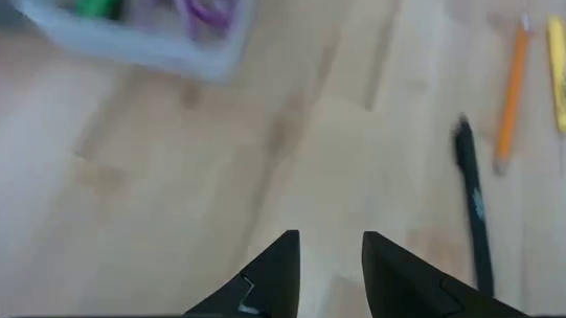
After a horizontal flip of this photo, the orange pencil near [505, 134] would be on which side of the gripper: right or left? left
As a diptych made by cutting this image in two, which panel shows the orange pencil near [505, 134], left or right? right
